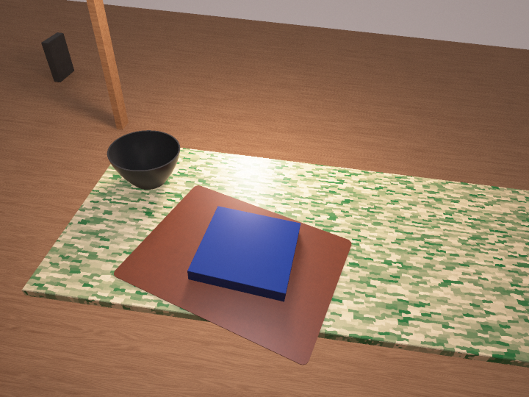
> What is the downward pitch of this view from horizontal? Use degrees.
43 deg
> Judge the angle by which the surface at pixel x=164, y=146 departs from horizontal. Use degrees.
67 deg
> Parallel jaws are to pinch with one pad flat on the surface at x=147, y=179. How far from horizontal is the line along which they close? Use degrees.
23 deg
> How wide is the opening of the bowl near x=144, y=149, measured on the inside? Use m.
0.21 m
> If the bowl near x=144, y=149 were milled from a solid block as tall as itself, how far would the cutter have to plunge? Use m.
0.12 m
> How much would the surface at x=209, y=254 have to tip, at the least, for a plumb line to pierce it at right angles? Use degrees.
0 deg
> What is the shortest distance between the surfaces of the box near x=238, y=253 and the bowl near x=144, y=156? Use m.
0.19 m
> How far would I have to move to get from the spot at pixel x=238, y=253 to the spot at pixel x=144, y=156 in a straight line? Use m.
0.54 m
